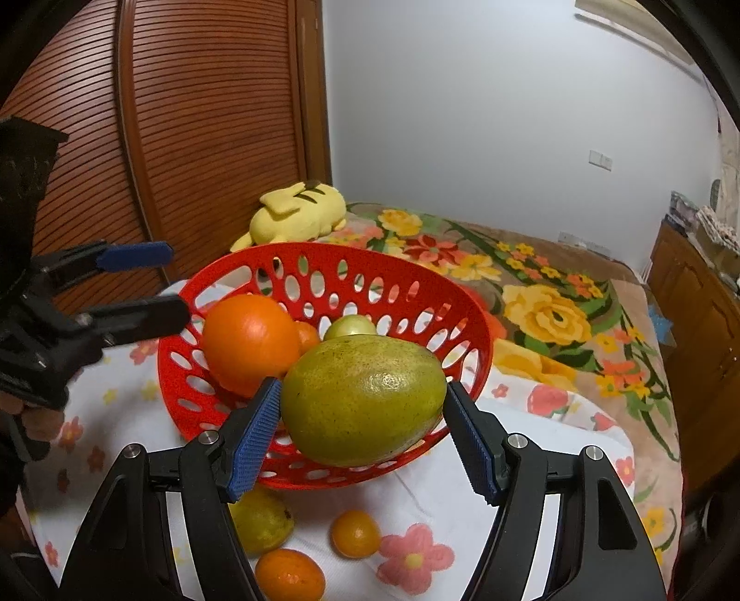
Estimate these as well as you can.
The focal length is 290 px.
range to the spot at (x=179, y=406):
6 in
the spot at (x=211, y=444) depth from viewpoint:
3 in
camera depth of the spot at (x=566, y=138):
46 in
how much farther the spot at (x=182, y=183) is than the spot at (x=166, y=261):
20 in
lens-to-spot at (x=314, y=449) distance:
4 in
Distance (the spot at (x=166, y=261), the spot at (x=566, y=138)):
77 in
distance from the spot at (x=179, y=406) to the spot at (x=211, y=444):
4 in
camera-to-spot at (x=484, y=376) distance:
5 in
